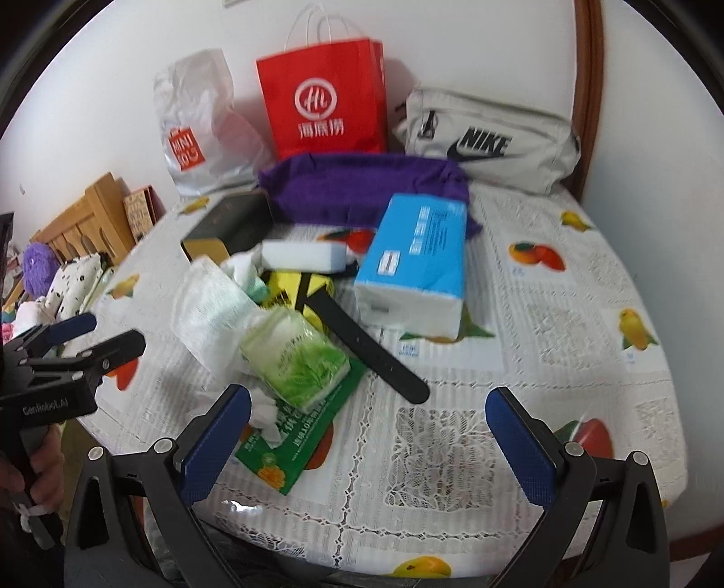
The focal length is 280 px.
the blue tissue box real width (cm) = 9
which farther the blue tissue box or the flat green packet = blue tissue box
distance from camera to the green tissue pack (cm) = 20
